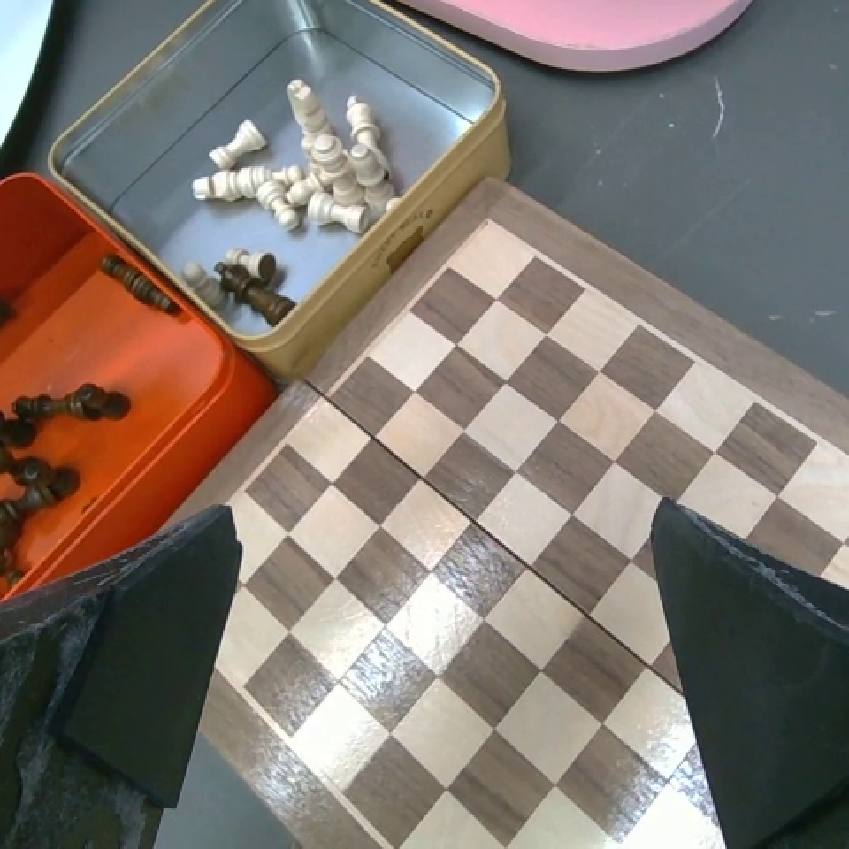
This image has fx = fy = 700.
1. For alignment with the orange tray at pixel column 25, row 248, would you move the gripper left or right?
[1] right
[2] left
2
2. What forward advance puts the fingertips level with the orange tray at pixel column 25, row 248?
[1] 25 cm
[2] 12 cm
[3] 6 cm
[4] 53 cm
1
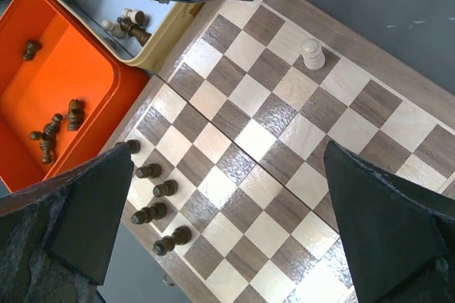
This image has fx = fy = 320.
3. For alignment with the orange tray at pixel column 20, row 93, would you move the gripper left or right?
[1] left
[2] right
1
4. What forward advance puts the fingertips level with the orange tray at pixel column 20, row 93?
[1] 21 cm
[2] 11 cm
1
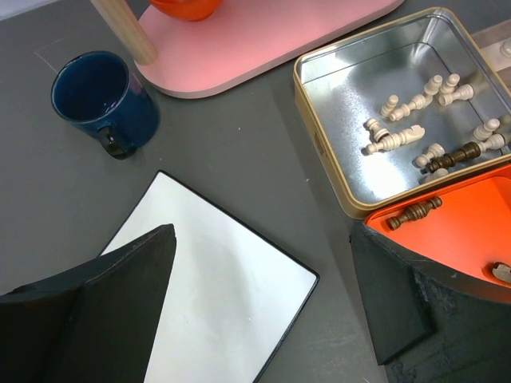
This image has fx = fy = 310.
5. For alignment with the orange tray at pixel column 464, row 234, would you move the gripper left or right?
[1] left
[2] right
2
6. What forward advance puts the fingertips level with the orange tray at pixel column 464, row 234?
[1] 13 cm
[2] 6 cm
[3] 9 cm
3
